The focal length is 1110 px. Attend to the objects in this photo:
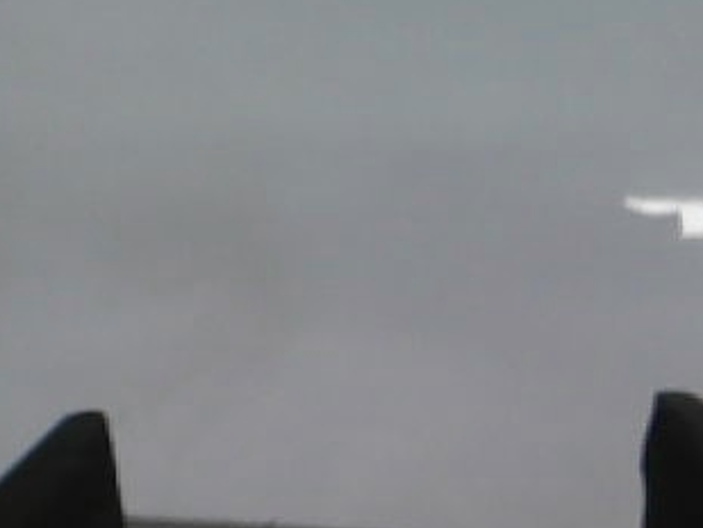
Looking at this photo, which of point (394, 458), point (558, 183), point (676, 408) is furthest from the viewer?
point (394, 458)

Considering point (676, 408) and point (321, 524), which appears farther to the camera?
point (321, 524)

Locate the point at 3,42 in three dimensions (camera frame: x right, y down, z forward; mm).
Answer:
(-102, -65, 328)

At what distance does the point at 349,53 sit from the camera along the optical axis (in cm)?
31.3

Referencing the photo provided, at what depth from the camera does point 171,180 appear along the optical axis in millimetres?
327

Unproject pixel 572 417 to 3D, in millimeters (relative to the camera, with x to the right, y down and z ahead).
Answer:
(63, 44, 320)

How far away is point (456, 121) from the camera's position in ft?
1.021

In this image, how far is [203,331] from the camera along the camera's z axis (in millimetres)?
333

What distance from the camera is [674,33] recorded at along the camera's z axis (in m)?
0.298

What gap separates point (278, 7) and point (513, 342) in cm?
11.7

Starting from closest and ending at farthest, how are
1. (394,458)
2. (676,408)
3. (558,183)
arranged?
(676,408)
(558,183)
(394,458)

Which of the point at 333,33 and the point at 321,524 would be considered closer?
the point at 333,33

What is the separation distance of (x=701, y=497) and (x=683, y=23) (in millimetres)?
224

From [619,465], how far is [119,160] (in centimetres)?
16.9

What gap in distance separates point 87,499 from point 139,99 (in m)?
0.235

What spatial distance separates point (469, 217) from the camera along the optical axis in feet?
1.035

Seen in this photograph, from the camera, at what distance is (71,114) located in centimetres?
32.9

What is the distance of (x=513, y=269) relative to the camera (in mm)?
316

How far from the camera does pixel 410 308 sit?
1.057 feet

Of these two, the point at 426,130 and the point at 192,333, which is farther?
the point at 192,333

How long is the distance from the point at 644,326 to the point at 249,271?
4.51 inches

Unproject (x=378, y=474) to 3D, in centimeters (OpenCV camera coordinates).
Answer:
(0.8, 6.1, 33.2)

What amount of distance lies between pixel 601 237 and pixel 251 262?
0.101m
